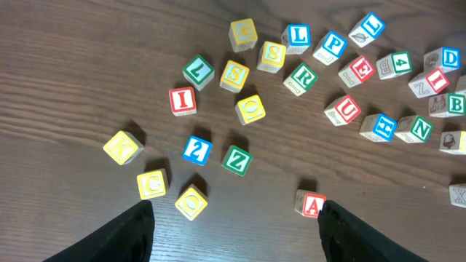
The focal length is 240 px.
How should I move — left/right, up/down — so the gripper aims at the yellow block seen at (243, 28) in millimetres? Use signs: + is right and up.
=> (12, 58)
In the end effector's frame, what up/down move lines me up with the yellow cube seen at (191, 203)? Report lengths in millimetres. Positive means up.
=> -133
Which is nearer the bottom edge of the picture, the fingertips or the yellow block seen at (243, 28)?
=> the fingertips
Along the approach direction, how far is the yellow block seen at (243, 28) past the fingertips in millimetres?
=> 268
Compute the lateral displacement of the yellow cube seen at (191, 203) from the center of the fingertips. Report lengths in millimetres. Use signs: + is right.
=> -52
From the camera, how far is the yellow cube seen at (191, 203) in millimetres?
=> 287
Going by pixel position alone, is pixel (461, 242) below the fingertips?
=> yes
